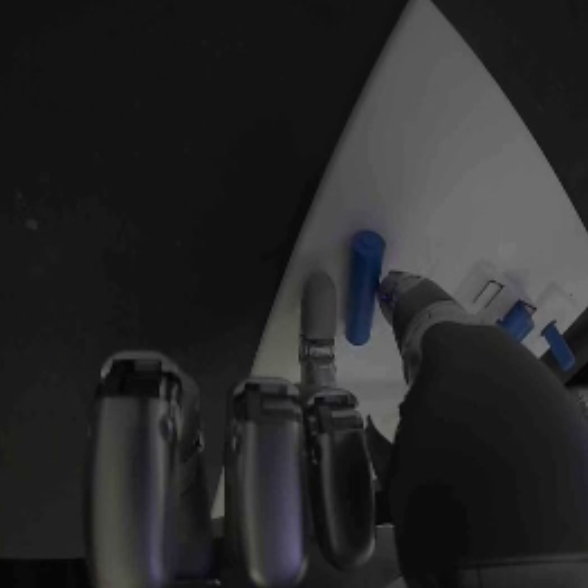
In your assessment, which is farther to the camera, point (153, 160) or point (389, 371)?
point (389, 371)

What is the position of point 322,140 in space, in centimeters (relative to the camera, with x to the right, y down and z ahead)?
(0.9, -4.7, 11.2)

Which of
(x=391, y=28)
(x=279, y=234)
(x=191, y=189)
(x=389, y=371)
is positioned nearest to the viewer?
(x=391, y=28)

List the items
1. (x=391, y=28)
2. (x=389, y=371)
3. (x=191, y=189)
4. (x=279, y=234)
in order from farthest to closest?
(x=389, y=371), (x=279, y=234), (x=191, y=189), (x=391, y=28)

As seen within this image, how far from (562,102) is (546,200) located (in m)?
0.058

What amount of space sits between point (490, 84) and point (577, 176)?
0.114m

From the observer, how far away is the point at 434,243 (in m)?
0.150

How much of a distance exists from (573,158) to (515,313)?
0.317 ft

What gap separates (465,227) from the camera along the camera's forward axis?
148mm

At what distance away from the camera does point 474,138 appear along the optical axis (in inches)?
4.69

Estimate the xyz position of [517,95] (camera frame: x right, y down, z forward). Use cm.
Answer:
(9.8, -8.1, 10.7)

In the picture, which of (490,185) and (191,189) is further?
(490,185)

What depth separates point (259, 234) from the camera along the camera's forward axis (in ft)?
0.434

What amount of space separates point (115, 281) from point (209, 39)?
88mm

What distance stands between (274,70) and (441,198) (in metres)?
0.092

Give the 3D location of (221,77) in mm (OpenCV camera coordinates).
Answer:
(-26, -56, 92)

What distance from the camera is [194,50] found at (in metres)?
0.085

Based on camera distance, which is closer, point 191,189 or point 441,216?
point 191,189

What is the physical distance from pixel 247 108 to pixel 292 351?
110mm

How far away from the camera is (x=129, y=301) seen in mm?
135

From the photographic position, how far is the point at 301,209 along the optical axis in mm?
129

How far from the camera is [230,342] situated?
0.546ft

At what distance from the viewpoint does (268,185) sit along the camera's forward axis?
0.119 metres
